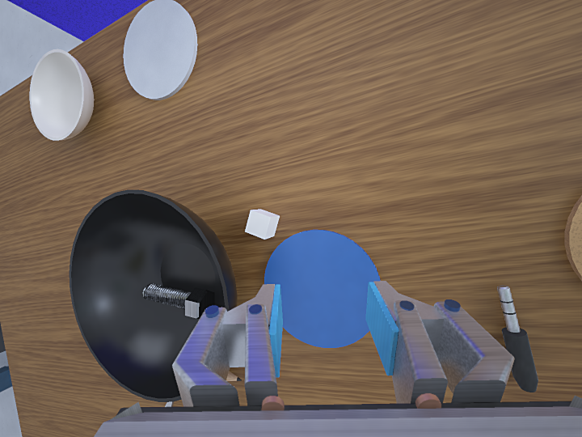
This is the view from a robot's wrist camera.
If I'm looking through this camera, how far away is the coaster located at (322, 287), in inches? 7.9 in
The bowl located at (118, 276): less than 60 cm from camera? Yes
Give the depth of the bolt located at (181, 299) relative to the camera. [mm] 225 mm
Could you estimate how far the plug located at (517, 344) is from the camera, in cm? 15.1 cm
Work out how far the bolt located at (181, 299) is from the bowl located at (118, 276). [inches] 3.3 in
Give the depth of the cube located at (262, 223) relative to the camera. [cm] 19.7 cm
